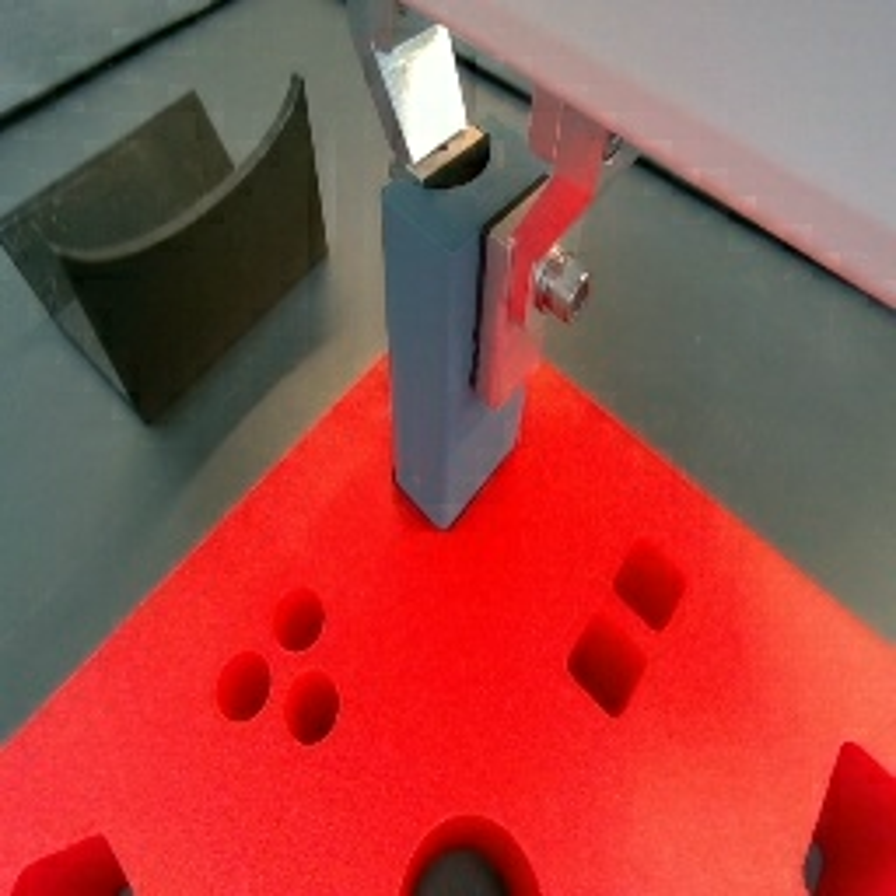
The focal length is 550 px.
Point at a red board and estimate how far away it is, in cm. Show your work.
Pixel: (600, 680)
Opposite edges: (124, 629), (862, 629)
Span in the image = 862 − 124 = 738 px
Physical span ≈ 21.7 cm
Distance = focal length × physical span ÷ span in the image = 550 × 21.7 ÷ 738 = 16.2 cm
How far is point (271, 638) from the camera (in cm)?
15.8
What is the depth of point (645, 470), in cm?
18.4
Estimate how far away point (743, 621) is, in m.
0.161
